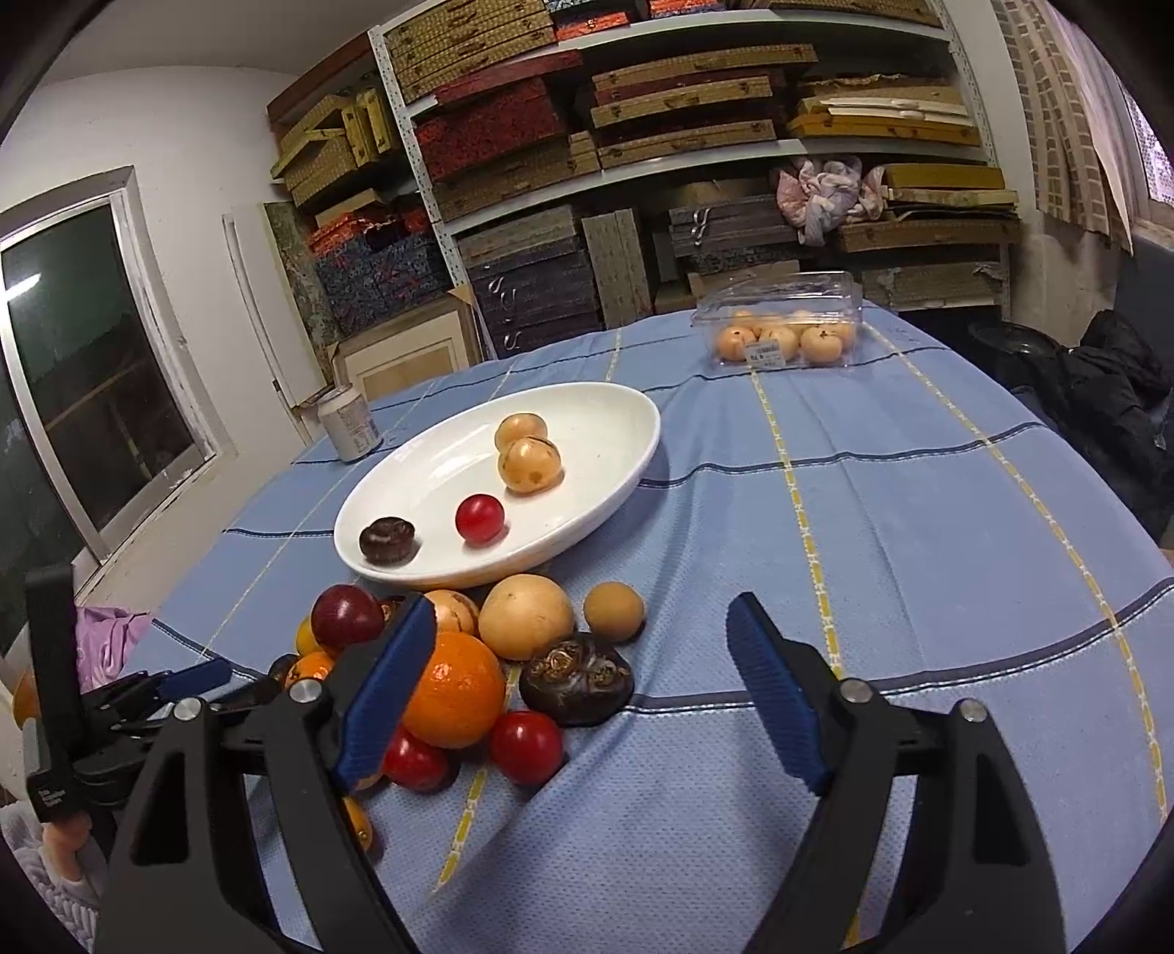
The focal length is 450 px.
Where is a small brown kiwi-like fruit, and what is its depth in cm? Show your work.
Location: (613, 607)
Edge pixels: (586, 597), (641, 624)
Size in pixels = √((641 − 586)² + (624 − 597)²) = 61 px
Actual size ≈ 2.9 cm
Depth = focal length × actual size / size in pixels = 450 × 2.9 / 61 = 21.4 cm
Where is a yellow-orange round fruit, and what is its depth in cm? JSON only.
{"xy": [454, 707], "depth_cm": 14.2}
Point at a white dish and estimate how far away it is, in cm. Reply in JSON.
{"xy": [605, 428], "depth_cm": 36.2}
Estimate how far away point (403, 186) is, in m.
1.526
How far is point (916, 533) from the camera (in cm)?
19.0
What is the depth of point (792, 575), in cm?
20.3
